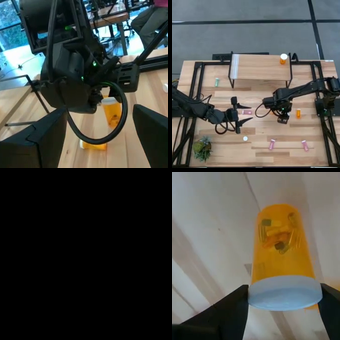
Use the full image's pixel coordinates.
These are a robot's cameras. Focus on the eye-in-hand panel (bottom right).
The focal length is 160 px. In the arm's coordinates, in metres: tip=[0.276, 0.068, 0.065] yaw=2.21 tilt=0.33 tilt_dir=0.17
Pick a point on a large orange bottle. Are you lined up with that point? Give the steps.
Large orange bottle: at (281, 242)
Spot straight below the gripper: (283, 291)
Error right in the image: about -0.004 m
Error up in the image: about 0.030 m
Image right, in the arm's axes = (cos(yaw), sin(yaw)) = (cos(2.21), sin(2.21)) = (-0.597, 0.803)
Image up, in the arm's axes = (-sin(yaw), cos(yaw)) = (-0.803, -0.597)
Move = error right * image right + error up * image up = -0.004 * (-0.597, 0.803) + 0.030 * (-0.803, -0.597) = (-0.022, -0.021) m
New position = tip + move = (0.276, 0.068) + (-0.022, -0.021) = (0.254, 0.047) m
Length of the move = sqrt((-0.022)^2 + (-0.021)^2) = 0.030 m
Lined up (within 0.02 m)? 0.030 >= 0.02, so no
